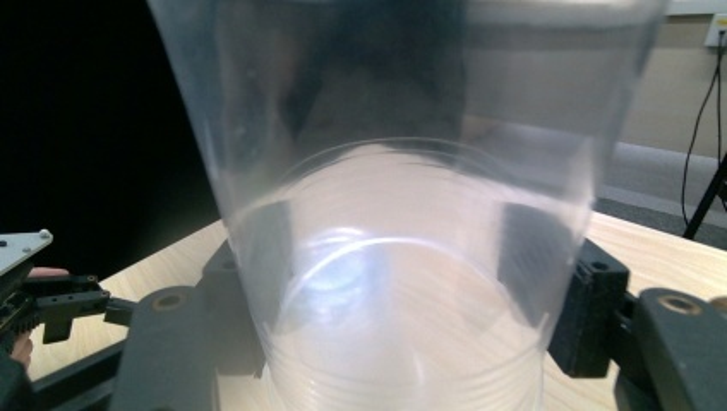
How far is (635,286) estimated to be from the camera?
346 millimetres

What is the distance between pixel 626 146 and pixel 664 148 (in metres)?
0.157

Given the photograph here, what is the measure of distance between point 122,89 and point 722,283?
894mm

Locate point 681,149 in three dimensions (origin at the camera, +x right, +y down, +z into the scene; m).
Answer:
(1.139, -0.202, 1.316)

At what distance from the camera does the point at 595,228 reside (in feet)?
1.380

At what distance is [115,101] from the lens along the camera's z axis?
2.247 ft

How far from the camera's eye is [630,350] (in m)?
0.068

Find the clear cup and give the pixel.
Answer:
(403, 206)

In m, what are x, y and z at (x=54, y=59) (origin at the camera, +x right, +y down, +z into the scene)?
(-0.501, -0.240, 0.601)

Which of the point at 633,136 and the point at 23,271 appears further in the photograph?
the point at 633,136

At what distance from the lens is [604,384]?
277 millimetres

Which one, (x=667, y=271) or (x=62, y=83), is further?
(x=62, y=83)

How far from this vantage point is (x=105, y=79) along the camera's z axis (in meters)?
0.662

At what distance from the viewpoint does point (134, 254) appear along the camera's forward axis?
0.798 metres

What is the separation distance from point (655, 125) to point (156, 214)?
1.635 meters

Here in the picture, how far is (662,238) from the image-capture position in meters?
0.391

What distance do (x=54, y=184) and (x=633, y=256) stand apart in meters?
0.875

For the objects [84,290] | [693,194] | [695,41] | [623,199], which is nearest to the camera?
[84,290]
